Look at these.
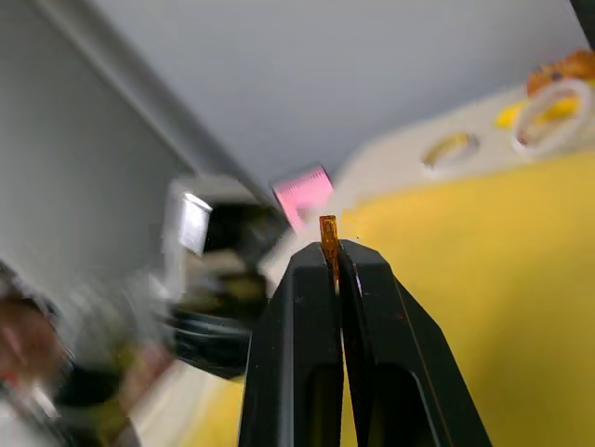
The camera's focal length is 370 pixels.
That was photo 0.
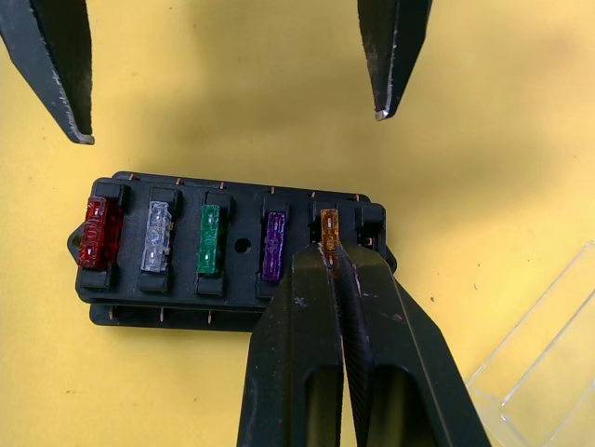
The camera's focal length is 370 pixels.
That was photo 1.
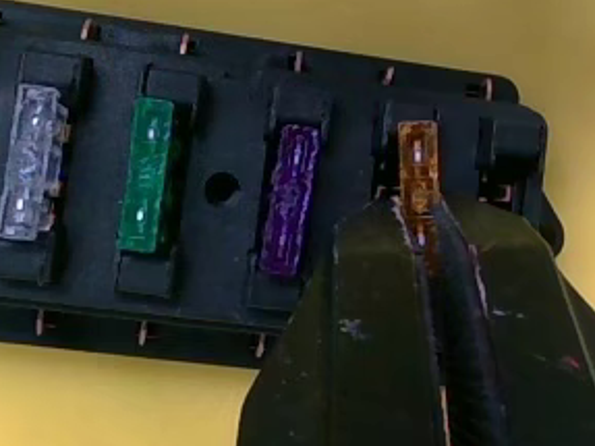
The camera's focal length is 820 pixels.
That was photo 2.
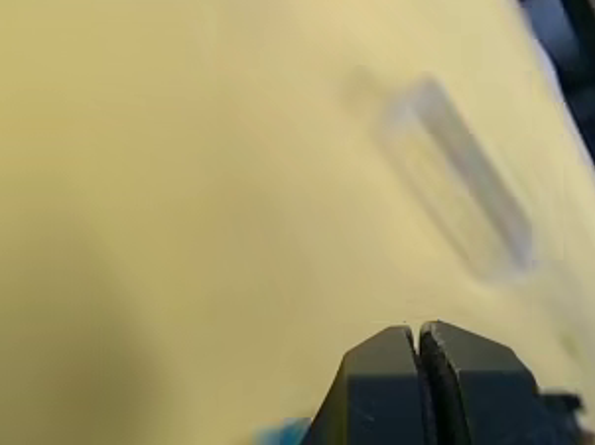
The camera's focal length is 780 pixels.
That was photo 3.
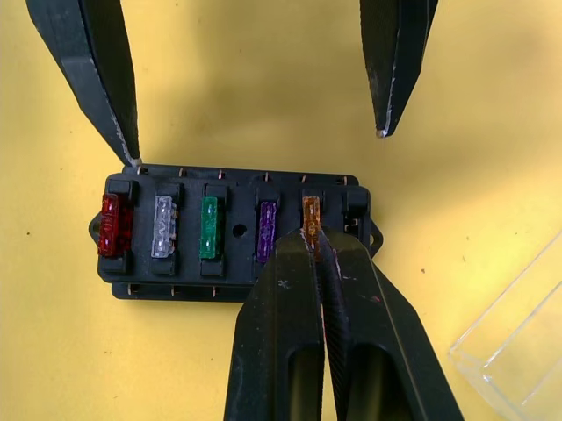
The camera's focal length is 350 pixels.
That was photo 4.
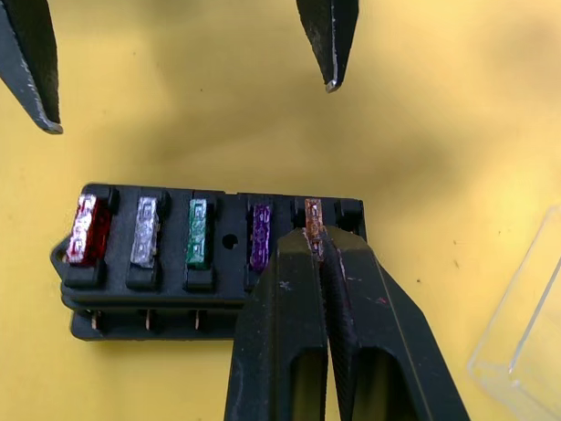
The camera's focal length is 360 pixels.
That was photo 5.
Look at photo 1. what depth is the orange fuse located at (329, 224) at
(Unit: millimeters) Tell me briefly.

101 millimeters or so.

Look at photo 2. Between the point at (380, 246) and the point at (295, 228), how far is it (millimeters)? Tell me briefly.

~36 millimeters

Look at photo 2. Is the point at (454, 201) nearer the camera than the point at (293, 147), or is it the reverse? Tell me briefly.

The point at (454, 201) is closer to the camera.

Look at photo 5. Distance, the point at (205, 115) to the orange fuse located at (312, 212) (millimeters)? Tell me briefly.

I'd say 84 millimeters.

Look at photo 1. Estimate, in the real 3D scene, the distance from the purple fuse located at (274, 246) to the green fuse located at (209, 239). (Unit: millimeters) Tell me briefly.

It comes to 20 millimeters.

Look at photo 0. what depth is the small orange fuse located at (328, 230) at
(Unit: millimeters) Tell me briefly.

It's 97 millimeters away.

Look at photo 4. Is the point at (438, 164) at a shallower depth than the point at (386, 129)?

no

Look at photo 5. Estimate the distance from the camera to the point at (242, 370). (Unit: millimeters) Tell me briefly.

I'd estimate 57 millimeters.

